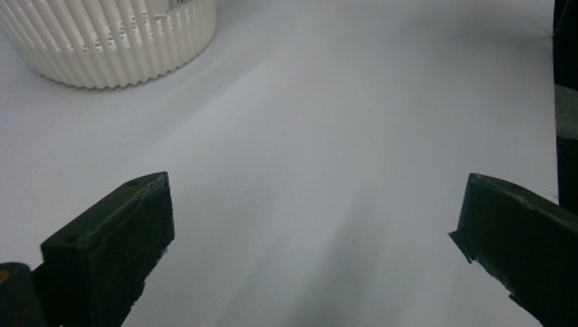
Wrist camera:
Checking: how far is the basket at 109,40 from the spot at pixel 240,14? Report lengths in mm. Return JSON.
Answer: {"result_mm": 157}
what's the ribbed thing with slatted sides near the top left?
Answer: a white plastic basket
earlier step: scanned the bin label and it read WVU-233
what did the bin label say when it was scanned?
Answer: the bin label read WVU-233.
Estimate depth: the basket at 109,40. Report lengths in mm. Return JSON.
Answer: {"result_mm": 180}
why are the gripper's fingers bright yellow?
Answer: they aren't yellow, the gripper fingers are black or very dark.
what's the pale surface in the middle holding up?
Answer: the white surface has a basket sitting on it.
